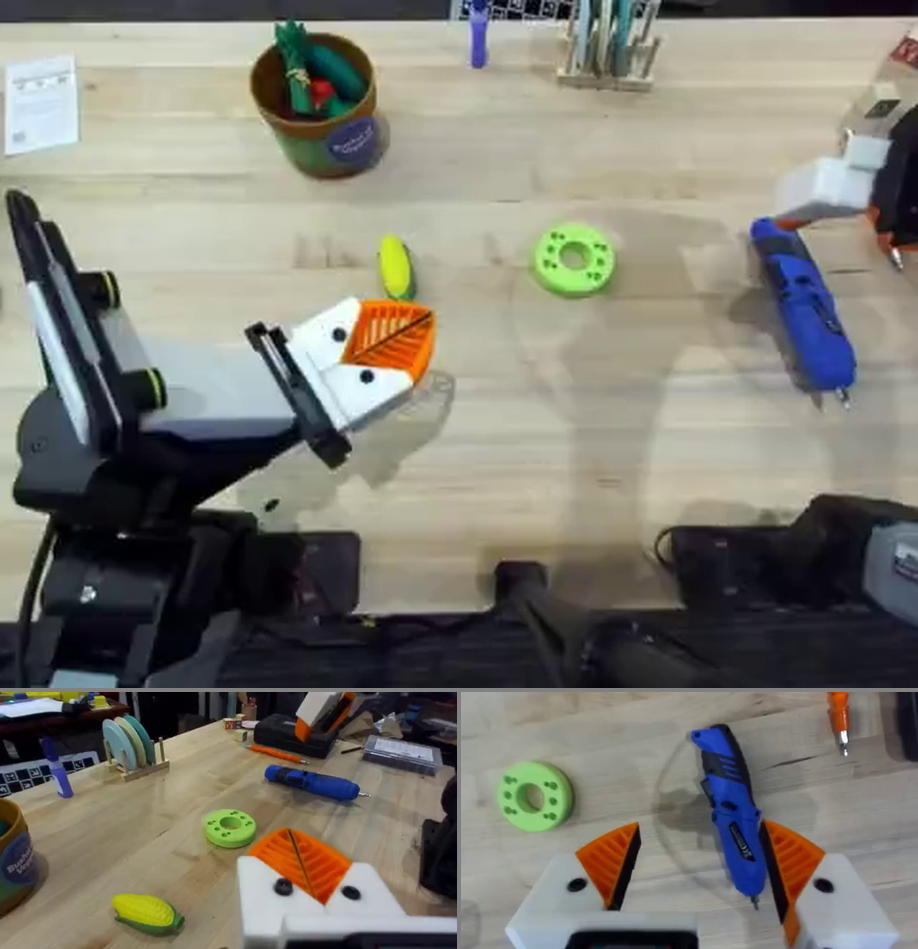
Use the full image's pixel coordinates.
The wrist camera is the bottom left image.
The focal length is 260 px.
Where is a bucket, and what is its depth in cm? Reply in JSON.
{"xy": [11, 864], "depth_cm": 28.8}
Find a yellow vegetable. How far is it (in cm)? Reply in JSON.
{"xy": [147, 911], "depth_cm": 29.4}
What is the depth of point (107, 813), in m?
0.48
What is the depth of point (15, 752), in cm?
124.0
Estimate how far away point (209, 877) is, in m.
0.38
